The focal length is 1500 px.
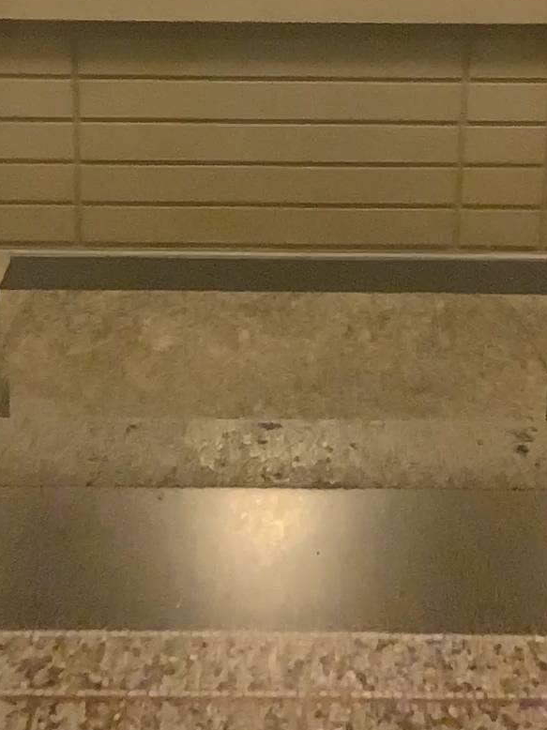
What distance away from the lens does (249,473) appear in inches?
120

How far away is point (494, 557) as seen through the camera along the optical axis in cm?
281

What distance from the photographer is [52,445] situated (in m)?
3.22

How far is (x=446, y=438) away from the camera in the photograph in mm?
3313

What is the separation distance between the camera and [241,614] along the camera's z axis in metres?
2.65

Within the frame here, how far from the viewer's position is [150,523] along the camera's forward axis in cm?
287
